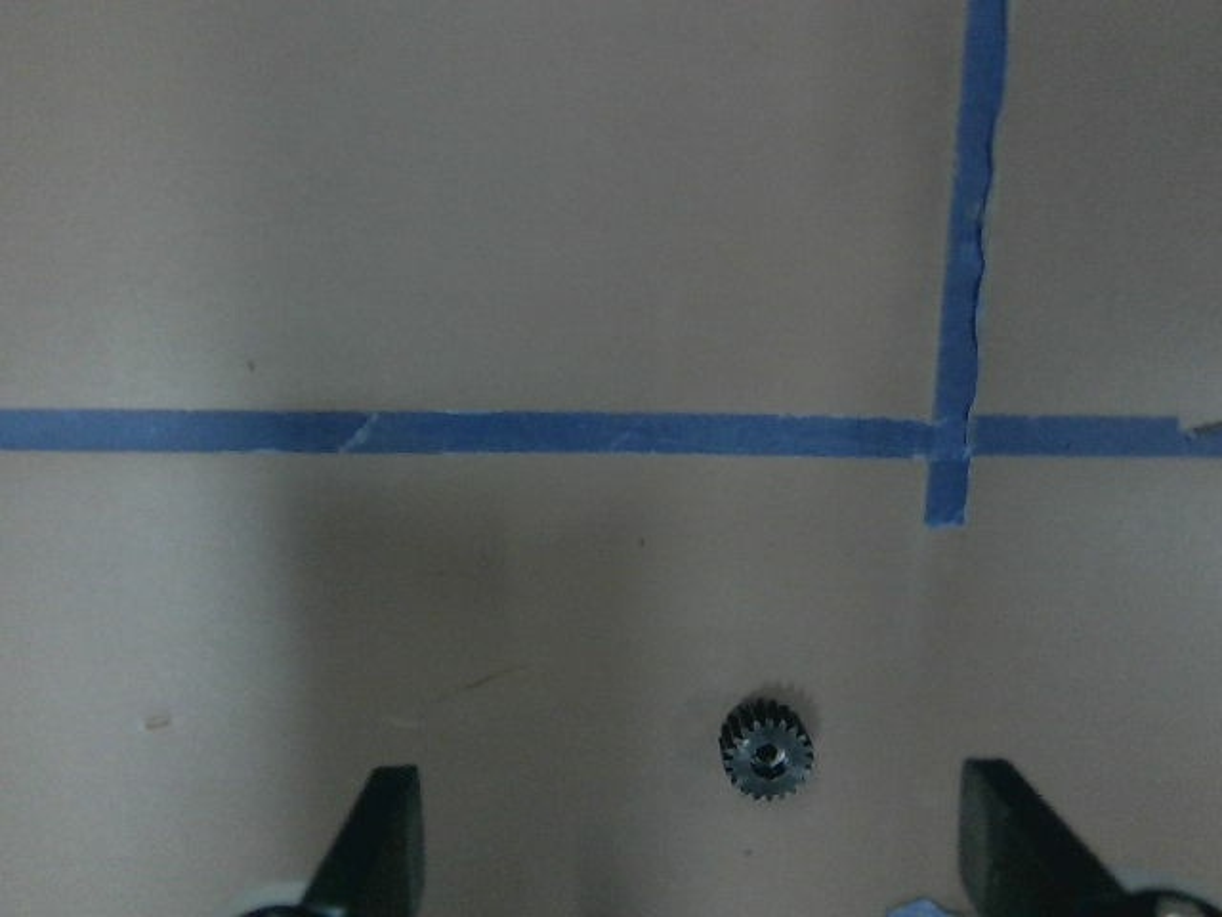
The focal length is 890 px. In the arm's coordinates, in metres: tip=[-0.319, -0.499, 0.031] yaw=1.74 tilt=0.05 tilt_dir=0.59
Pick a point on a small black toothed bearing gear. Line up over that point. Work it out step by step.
Small black toothed bearing gear: pixel (766, 744)
Spot straight below the gripper: (663, 657)
Gap right in the image ≈ 0.024 m
Gap up in the image ≈ -0.019 m
Image right, in the arm's axes = (cos(yaw), sin(yaw)) = (cos(1.74), sin(1.74)) = (-0.168, 0.986)
Image up, in the arm's axes = (-sin(yaw), cos(yaw)) = (-0.986, -0.168)
Move = gap right × image right + gap up × image up = 0.024 × (-0.168, 0.986) + (-0.019) × (-0.986, -0.168) = (0.015, 0.027) m
Target = tip + move = (-0.319, -0.499) + (0.015, 0.027) = (-0.304, -0.472) m
Distance to move = √(0.015² + 0.027²) = 0.031 m
Lined up to begin with (within 0.02 m)? 0.031 ≥ 0.02, so no
